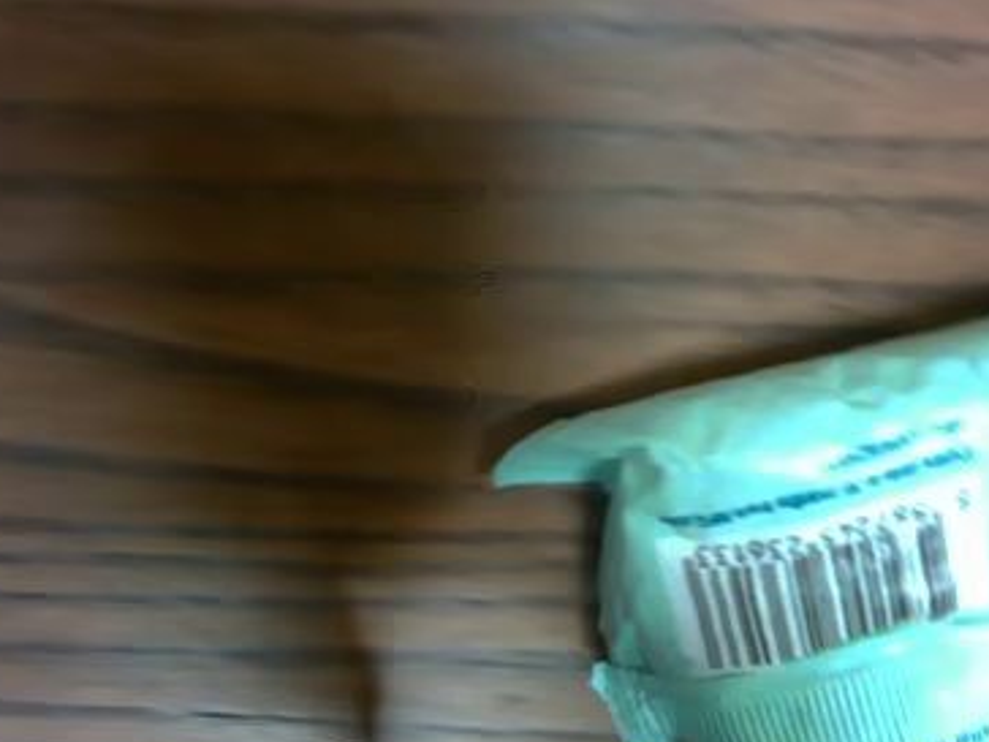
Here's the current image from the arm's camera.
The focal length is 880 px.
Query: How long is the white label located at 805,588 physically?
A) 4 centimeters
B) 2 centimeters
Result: A
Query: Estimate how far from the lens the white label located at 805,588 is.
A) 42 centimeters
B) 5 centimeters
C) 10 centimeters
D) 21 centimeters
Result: C
